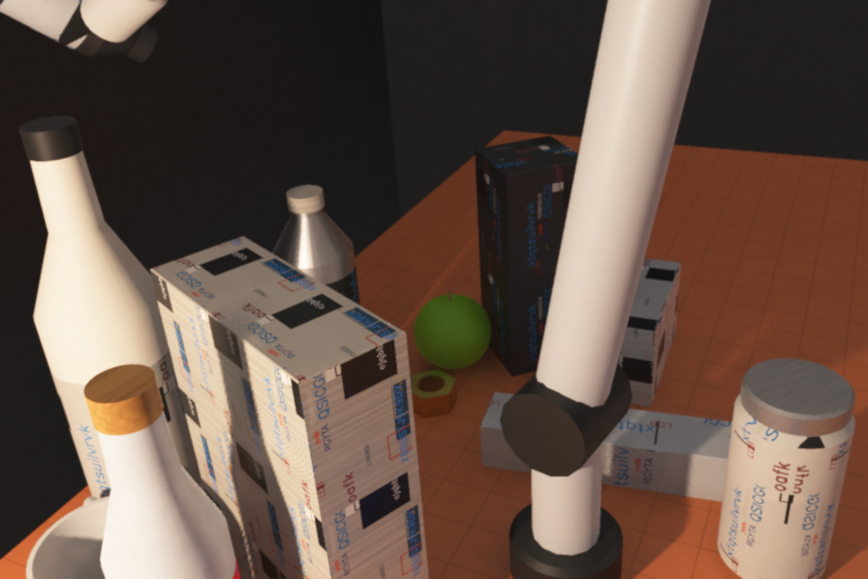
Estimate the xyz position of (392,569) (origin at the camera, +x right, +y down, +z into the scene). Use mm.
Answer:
(-22, 150, 463)

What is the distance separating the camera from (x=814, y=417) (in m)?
0.47

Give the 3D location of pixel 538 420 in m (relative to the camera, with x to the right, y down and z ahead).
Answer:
(0.058, 0.073, 0.480)

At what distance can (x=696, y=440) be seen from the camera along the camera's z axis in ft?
2.01

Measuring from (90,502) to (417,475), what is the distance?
215mm

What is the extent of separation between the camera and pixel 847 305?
835 millimetres

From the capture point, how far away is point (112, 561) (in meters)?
0.40

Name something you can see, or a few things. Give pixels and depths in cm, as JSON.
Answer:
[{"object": "box", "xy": [521, 241], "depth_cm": 70.5}]

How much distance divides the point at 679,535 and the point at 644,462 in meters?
0.06

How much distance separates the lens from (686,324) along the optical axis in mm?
824

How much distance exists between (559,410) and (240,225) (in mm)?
756

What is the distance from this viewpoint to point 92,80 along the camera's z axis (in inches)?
34.52

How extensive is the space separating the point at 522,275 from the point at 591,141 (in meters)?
0.33

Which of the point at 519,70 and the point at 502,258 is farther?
the point at 519,70

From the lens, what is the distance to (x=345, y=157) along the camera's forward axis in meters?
1.35

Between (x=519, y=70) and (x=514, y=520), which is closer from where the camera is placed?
(x=514, y=520)

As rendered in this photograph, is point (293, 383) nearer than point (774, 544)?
Yes

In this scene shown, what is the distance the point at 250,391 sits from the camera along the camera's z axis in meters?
0.43
